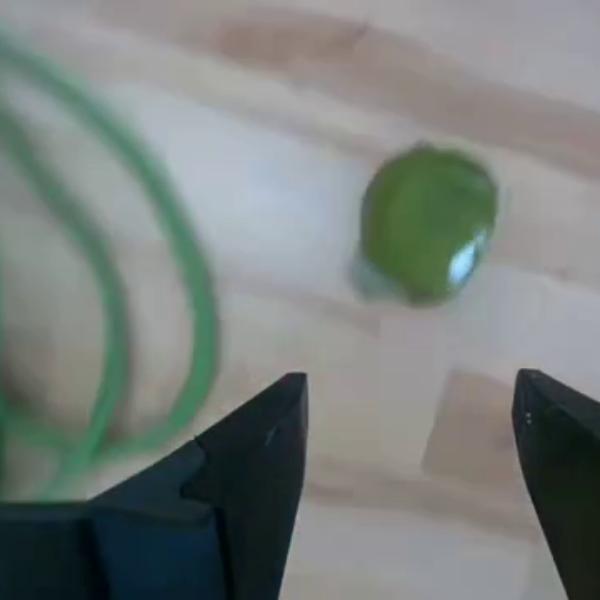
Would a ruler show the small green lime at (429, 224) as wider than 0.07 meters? No.
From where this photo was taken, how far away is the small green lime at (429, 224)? 180 millimeters.
